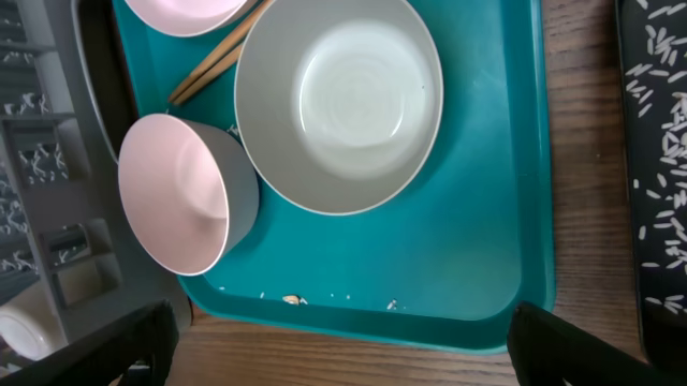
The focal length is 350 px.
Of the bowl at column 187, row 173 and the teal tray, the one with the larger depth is the bowl.
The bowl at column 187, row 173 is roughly 5 inches across.
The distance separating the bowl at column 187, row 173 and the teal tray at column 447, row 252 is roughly 9 inches.
